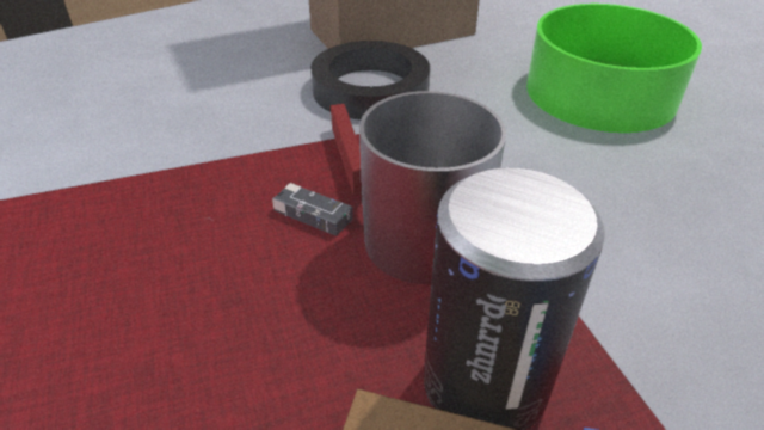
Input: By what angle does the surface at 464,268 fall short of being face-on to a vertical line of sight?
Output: 90°
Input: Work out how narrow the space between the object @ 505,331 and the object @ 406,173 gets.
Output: 4 cm
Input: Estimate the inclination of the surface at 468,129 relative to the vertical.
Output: 1°
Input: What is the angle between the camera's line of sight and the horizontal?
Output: 41°
